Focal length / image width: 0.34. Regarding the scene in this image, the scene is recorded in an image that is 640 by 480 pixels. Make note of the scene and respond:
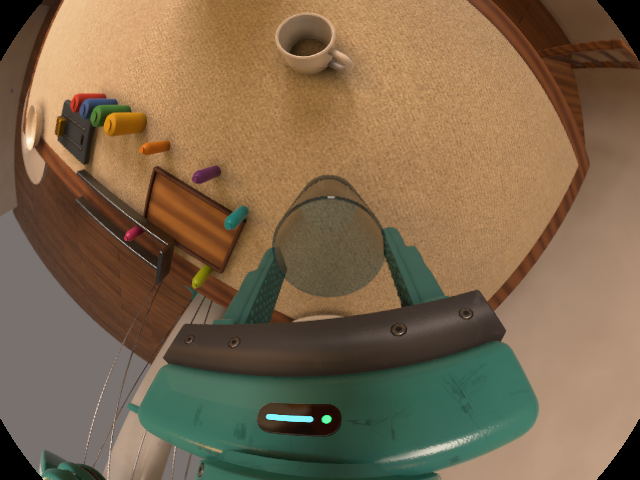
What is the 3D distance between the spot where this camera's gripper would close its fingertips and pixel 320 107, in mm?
259

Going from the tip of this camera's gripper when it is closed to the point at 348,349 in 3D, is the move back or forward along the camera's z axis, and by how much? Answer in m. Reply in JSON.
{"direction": "back", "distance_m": 0.100}

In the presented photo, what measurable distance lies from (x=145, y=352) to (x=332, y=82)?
341.1cm

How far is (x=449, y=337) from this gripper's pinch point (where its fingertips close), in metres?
0.110

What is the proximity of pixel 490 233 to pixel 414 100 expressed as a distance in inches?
12.53

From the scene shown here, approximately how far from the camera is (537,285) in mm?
667

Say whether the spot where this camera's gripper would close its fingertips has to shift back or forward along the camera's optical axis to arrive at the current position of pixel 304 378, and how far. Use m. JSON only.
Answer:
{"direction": "back", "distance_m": 0.105}

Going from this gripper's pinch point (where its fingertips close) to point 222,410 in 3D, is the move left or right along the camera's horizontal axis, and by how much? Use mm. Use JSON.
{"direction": "left", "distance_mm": 32}

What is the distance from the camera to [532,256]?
1.348ft

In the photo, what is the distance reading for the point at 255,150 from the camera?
0.332 meters

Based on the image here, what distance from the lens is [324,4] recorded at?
0.700 ft

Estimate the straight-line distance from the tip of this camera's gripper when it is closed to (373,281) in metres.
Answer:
0.311

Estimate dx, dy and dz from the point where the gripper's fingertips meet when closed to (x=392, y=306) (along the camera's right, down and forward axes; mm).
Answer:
(156, 144, 314)

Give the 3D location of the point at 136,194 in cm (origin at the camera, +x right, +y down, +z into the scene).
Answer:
(-40.7, -10.1, 36.4)

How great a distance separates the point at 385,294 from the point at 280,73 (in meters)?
0.465

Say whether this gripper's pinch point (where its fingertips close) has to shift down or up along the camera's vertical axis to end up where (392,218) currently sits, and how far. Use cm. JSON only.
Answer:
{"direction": "up", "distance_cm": 4.5}

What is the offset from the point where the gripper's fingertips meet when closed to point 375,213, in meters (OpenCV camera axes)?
(0.088, -0.053, 0.222)

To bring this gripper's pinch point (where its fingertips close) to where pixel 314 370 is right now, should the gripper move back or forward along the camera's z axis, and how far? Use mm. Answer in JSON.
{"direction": "back", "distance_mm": 103}

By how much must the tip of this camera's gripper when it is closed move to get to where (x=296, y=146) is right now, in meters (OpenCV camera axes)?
(-0.046, -0.156, 0.177)

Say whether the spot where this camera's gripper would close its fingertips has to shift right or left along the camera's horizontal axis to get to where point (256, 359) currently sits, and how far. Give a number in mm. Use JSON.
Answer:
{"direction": "left", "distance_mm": 26}
